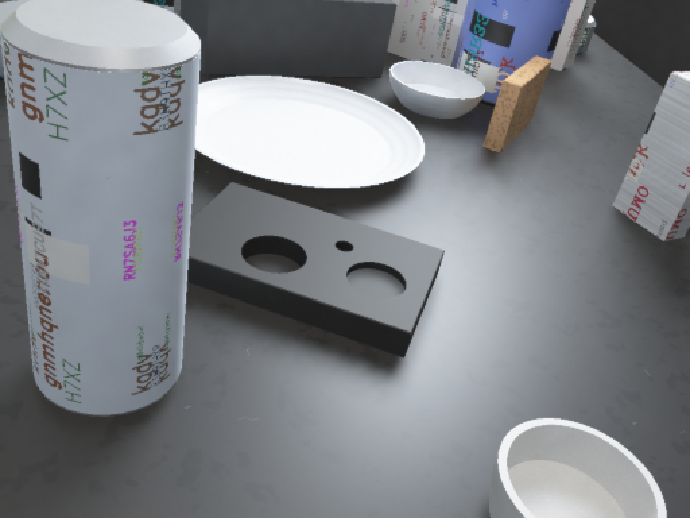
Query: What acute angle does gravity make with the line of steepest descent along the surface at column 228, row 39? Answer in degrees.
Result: 0
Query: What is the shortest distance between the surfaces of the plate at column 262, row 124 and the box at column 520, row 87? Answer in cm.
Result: 5.6
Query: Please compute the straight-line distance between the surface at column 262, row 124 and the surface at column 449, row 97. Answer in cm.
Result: 14.5
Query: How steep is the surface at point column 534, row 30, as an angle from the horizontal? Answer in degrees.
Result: 90
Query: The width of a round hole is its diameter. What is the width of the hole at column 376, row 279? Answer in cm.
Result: 2.8
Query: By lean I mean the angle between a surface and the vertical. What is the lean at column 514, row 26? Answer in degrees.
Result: 0
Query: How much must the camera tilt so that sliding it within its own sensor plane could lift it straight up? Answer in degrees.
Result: 34
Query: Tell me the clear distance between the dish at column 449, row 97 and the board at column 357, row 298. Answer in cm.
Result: 19.4
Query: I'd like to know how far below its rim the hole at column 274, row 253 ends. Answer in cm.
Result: 1.1
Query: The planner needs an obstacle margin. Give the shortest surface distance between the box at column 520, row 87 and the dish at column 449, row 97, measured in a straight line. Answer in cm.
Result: 2.2
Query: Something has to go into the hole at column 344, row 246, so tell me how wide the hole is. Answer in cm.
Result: 0.9
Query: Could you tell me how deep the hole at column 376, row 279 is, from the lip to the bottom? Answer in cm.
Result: 0.4
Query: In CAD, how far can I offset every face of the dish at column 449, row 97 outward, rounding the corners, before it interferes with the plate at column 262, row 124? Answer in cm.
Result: 2.8
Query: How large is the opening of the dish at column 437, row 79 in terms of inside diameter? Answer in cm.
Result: 7.3
